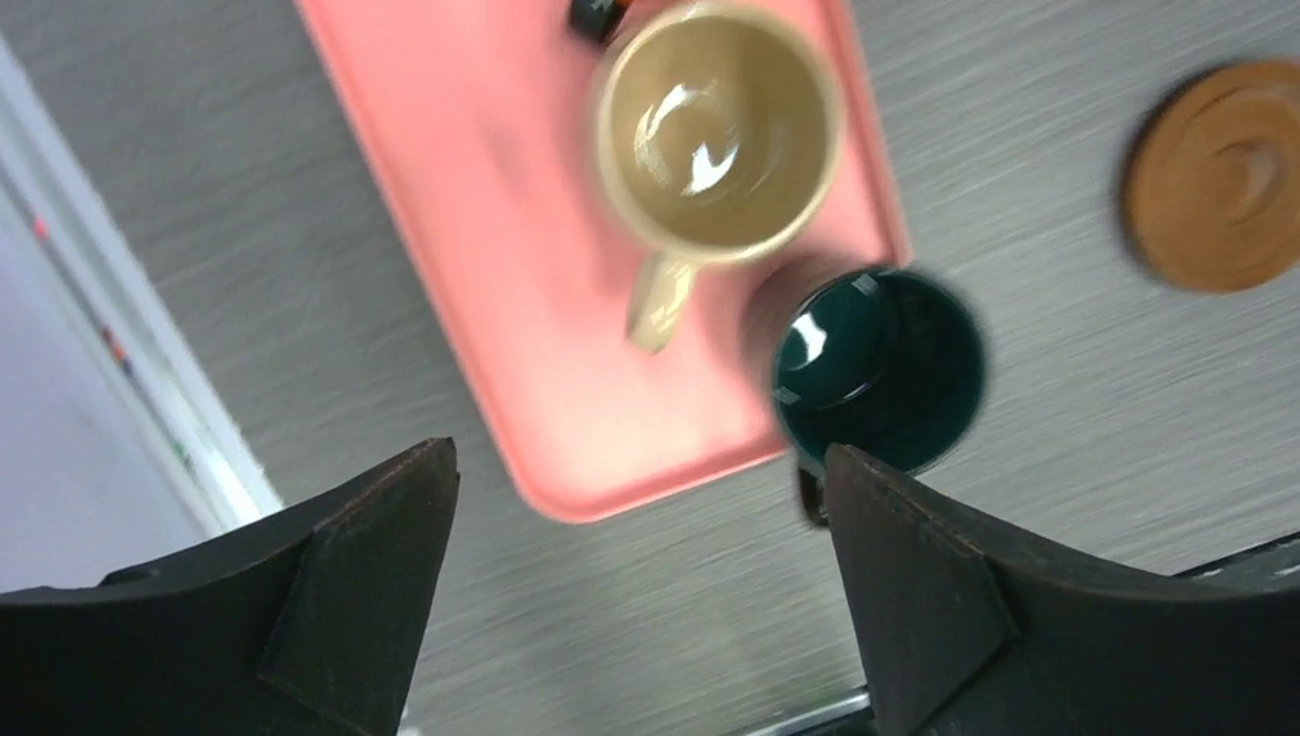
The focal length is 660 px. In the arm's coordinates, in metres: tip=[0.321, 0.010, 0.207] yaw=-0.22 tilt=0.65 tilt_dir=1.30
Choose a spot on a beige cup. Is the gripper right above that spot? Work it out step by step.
Beige cup: pixel (719, 106)
Spot straight below the gripper: (631, 350)
Gap right in the image ≈ 0.041 m
Gap up in the image ≈ 0.104 m
Image right, in the arm's axes = (cos(yaw), sin(yaw)) = (cos(-0.22), sin(-0.22)) = (0.976, -0.218)
Image up, in the arm's axes = (-sin(yaw), cos(yaw)) = (0.218, 0.976)
Move = gap right · image right + gap up · image up = 0.041 · (0.976, -0.218) + 0.104 · (0.218, 0.976) = (0.063, 0.093) m
Goal = tip + move = (0.321, 0.010) + (0.063, 0.093) = (0.384, 0.103) m
Distance to move = √(0.063² + 0.093²) = 0.112 m
Lined up (within 0.02 m)? 0.112 ≥ 0.02, so no
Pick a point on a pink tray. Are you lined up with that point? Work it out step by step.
Pink tray: pixel (620, 425)
Spot straight below the gripper: (631, 350)
Gap right in the image ≈ -0.005 m
Gap up in the image ≈ -0.053 m
Image right, in the arm's axes = (cos(yaw), sin(yaw)) = (cos(-0.22), sin(-0.22)) = (0.976, -0.218)
Image up, in the arm's axes = (-sin(yaw), cos(yaw)) = (0.218, 0.976)
Move = gap right · image right + gap up · image up = -0.005 · (0.976, -0.218) + (-0.053) · (0.218, 0.976) = (-0.016, -0.051) m
Goal = tip + move = (0.321, 0.010) + (-0.016, -0.051) = (0.305, -0.041) m
Distance to move = √((-0.016)² + (-0.051)²) = 0.053 m
Lined up (within 0.02 m)? 0.053 ≥ 0.02, so no
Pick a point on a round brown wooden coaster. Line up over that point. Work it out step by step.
Round brown wooden coaster: pixel (1211, 187)
Spot straight below the gripper: (631, 350)
Gap right in the image ≈ 0.286 m
Gap up in the image ≈ 0.069 m
Image right, in the arm's axes = (cos(yaw), sin(yaw)) = (cos(-0.22), sin(-0.22)) = (0.976, -0.218)
Image up, in the arm's axes = (-sin(yaw), cos(yaw)) = (0.218, 0.976)
Move = gap right · image right + gap up · image up = 0.286 · (0.976, -0.218) + 0.069 · (0.218, 0.976) = (0.294, 0.005) m
Goal = tip + move = (0.321, 0.010) + (0.294, 0.005) = (0.615, 0.015) m
Distance to move = √(0.294² + 0.005²) = 0.294 m
Already lined up (within 0.02 m)? 0.294 ≥ 0.02, so no
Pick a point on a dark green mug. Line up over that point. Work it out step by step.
Dark green mug: pixel (863, 345)
Spot straight below the gripper: (631, 350)
Gap right in the image ≈ 0.118 m
Gap up in the image ≈ -0.009 m
Image right, in the arm's axes = (cos(yaw), sin(yaw)) = (cos(-0.22), sin(-0.22)) = (0.976, -0.218)
Image up, in the arm's axes = (-sin(yaw), cos(yaw)) = (0.218, 0.976)
Move = gap right · image right + gap up · image up = 0.118 · (0.976, -0.218) + (-0.009) · (0.218, 0.976) = (0.113, -0.035) m
Goal = tip + move = (0.321, 0.010) + (0.113, -0.035) = (0.434, -0.025) m
Distance to move = √(0.113² + (-0.035)²) = 0.118 m
Already lined up (within 0.02 m)? 0.118 ≥ 0.02, so no
